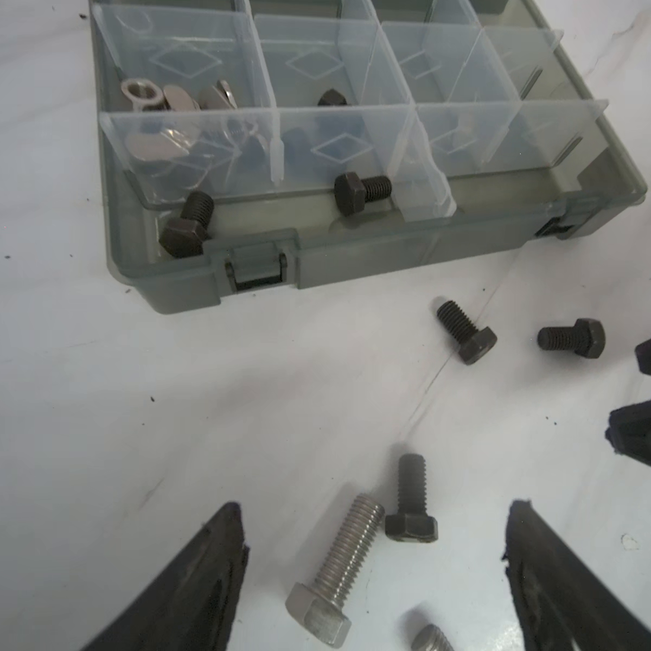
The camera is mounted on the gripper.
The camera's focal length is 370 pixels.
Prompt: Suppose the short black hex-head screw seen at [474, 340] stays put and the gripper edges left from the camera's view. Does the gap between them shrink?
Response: no

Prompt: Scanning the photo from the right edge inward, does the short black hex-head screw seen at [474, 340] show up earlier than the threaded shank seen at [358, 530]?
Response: yes

